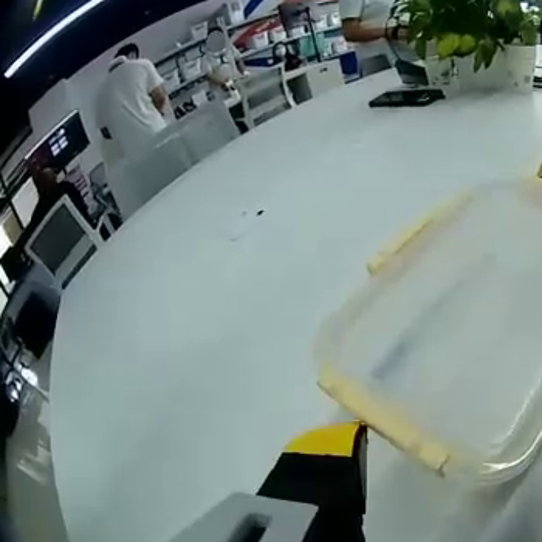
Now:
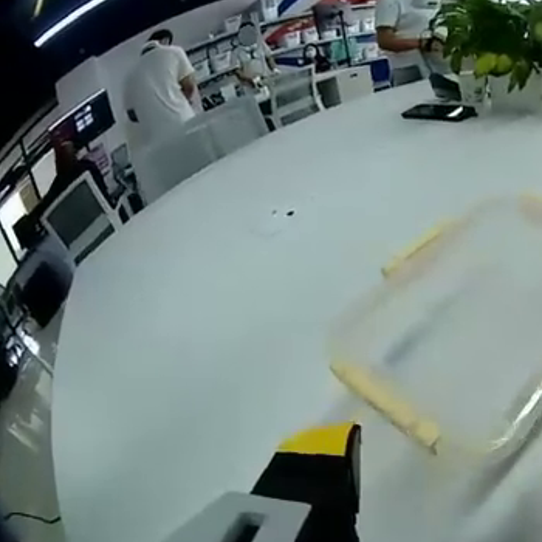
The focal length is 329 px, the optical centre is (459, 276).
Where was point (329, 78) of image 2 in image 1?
[299, 75]
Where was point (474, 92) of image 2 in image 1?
[441, 74]
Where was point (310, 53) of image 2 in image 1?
[280, 52]
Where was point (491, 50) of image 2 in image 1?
[454, 31]
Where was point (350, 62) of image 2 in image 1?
[320, 57]
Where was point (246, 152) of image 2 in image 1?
[219, 156]
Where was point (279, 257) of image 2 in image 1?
[250, 257]
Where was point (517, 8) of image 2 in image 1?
out of view
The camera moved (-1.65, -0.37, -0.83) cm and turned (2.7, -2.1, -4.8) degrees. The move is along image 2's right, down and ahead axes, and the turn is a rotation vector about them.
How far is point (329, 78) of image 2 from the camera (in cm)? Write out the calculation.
Same point in image 1: (299, 75)
Lens distortion: too large to triangulate
Depth by eye ≈ 255.5 cm
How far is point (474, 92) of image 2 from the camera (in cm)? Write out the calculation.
Same point in image 1: (441, 74)
Lens distortion: too large to triangulate
Depth by eye ≈ 70.1 cm
